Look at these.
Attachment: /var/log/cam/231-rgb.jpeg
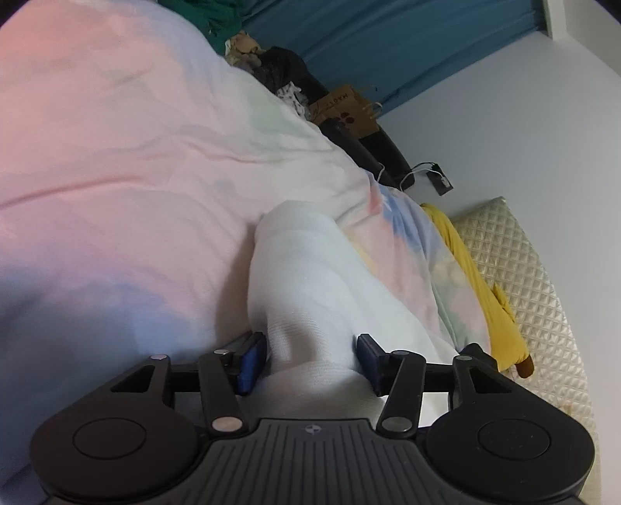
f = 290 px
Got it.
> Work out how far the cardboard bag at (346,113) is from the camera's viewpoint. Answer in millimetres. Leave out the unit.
1398
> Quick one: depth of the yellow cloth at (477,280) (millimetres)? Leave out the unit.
937
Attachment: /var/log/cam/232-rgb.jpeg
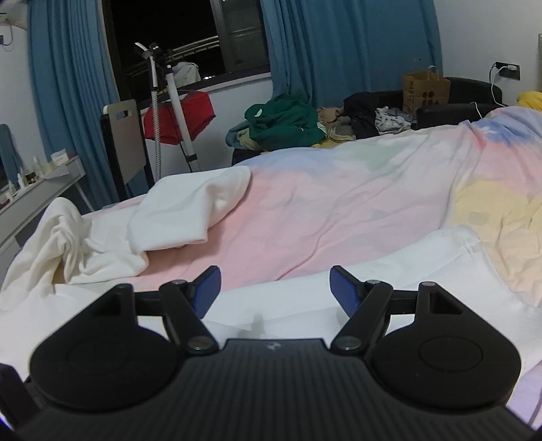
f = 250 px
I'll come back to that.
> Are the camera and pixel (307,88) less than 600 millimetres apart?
no
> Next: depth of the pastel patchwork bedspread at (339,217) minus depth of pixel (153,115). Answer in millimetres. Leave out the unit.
-632
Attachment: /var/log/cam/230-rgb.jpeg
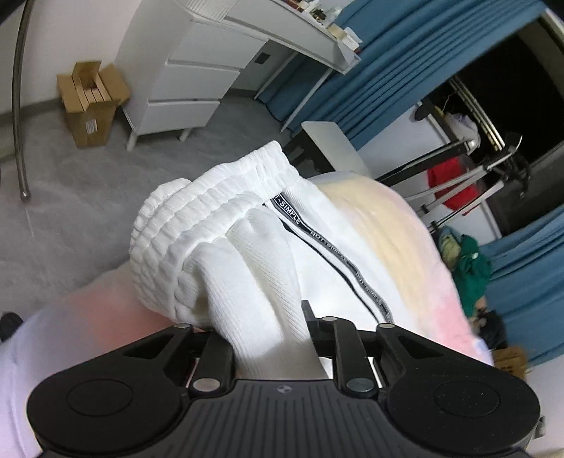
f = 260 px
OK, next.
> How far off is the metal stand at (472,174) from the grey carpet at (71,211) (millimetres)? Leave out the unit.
1597
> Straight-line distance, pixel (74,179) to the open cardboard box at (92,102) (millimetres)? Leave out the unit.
283
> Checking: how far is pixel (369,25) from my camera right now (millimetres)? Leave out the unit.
1205
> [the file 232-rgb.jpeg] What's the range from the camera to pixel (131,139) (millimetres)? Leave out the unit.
1009
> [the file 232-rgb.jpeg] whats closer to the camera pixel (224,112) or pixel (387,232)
pixel (387,232)
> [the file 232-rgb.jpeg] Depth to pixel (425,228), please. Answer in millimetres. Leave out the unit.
309
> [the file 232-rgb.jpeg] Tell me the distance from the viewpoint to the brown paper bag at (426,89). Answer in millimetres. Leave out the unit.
1262
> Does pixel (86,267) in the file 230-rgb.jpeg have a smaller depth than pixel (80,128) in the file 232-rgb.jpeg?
yes
